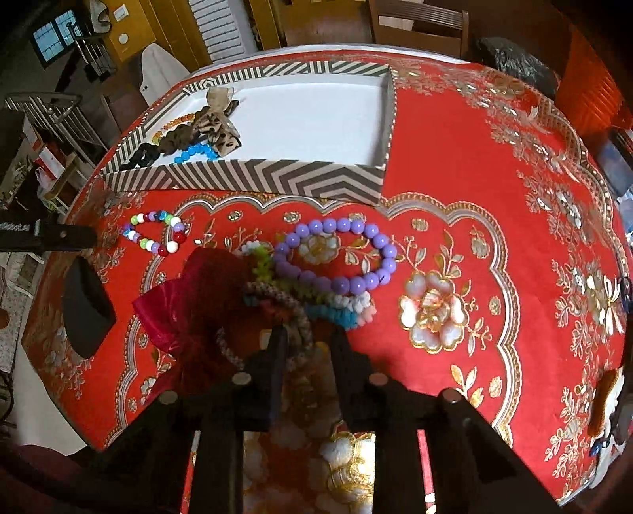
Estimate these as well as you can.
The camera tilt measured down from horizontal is 62 degrees.
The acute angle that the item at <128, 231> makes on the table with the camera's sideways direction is 26 degrees.
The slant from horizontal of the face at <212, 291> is 16 degrees.
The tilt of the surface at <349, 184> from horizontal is 87 degrees.
